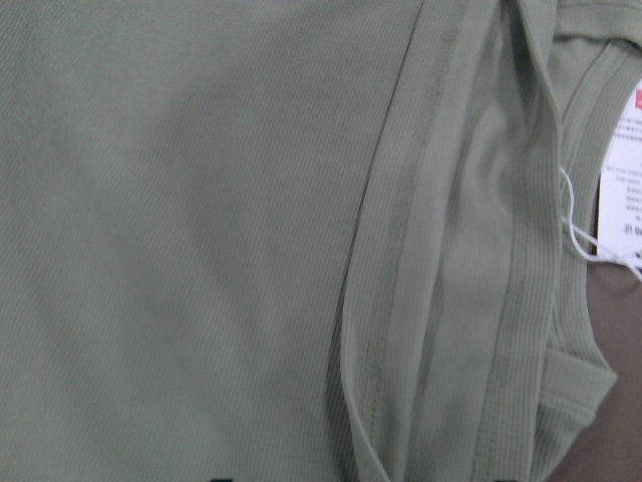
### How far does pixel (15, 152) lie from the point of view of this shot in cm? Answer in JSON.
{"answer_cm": 23.4}

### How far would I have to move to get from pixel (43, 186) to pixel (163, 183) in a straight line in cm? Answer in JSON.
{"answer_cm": 5.9}

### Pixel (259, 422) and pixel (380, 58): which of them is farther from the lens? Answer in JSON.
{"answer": "pixel (380, 58)"}

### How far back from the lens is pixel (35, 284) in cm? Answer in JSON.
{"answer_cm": 21.7}

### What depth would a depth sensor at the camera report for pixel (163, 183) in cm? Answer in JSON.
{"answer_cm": 22.9}

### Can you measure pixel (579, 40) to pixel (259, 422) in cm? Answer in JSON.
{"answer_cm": 24.9}

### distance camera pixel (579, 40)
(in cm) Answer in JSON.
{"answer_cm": 24.3}

